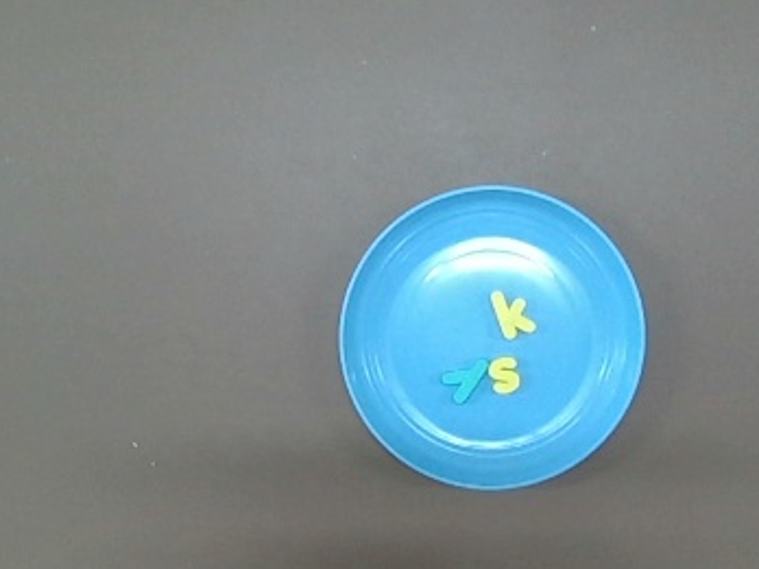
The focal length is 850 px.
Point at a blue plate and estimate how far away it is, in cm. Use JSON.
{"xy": [494, 323], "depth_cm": 56.3}
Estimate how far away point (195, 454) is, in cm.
58.6
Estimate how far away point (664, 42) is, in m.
0.55
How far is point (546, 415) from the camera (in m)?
0.57
